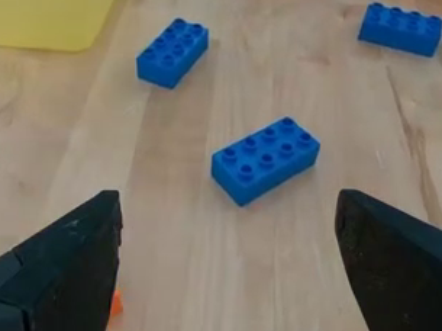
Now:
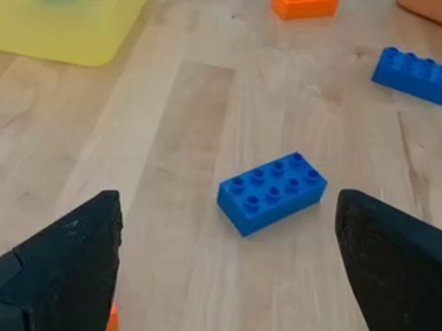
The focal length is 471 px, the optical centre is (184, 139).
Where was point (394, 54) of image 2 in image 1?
[379, 10]
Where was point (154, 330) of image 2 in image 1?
[158, 307]
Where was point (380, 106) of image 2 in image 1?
[369, 64]
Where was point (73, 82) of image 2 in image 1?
[56, 68]
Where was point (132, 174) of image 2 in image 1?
[124, 156]
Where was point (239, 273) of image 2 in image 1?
[240, 243]
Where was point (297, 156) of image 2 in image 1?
[288, 120]
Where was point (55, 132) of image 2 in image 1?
[42, 121]
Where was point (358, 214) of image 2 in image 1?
on the gripper
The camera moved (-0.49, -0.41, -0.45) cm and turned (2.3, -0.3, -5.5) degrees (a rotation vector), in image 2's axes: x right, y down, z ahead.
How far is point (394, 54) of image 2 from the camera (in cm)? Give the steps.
Same point in image 1: (379, 10)
Lens distortion: small
With the camera's turn undone = (379, 10) rotated by (-2.3, 0.3, 5.5) degrees = (391, 49)
Parallax in y = 49 − 54 = -5 px, too small to triangulate
Estimated depth ≈ 41.5 cm
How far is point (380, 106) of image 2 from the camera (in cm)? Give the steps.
Same point in image 1: (369, 64)
Lens distortion: small
With the camera's turn undone = (369, 64) rotated by (-2.3, 0.3, 5.5) degrees = (376, 101)
Parallax in y = 101 − 106 = -5 px, too small to triangulate
Estimated depth ≈ 39.5 cm
